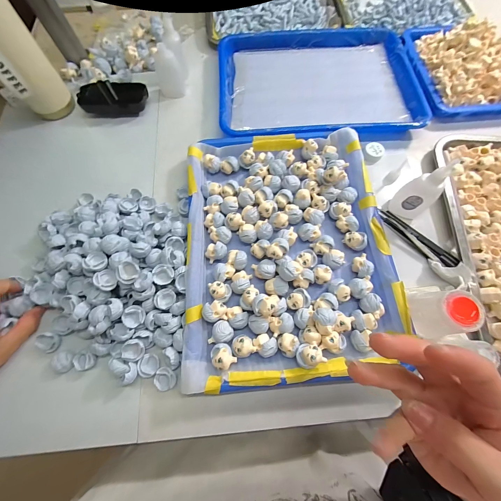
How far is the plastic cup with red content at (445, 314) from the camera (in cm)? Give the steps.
Edges: (410, 316), (484, 313)
Real size ≈ 7.8 cm
Apparent size = √((484 − 410)² + (316 − 313)²) = 74 px
Focal length ≈ 240 px
Depth = focal length × real size / apparent size = 240 × 7.8 / 74 = 25.3 cm
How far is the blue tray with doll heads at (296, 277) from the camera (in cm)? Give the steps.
Edges: (288, 133), (288, 385)
Real size ≈ 32.3 cm
Apparent size = 385 − 133 = 252 px
Depth = focal length × real size / apparent size = 240 × 32.3 / 252 = 30.8 cm
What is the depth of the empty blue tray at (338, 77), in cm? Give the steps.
Edges: (219, 89), (422, 89)
Real size ≈ 35.4 cm
Apparent size = 422 − 219 = 203 px
Depth = focal length × real size / apparent size = 240 × 35.4 / 203 = 41.9 cm
